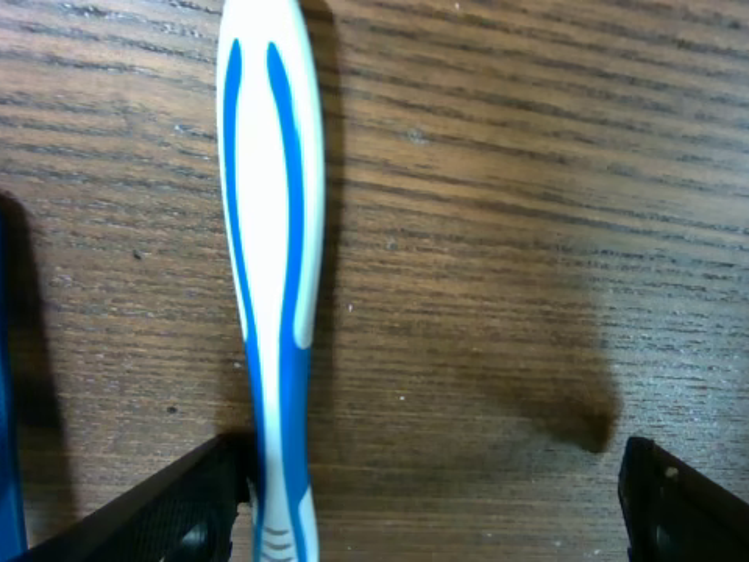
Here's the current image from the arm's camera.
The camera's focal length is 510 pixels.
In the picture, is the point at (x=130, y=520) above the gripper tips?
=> no
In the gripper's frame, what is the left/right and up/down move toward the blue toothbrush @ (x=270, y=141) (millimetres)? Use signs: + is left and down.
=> (21, -59)
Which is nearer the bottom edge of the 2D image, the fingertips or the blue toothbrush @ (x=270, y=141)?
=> the fingertips
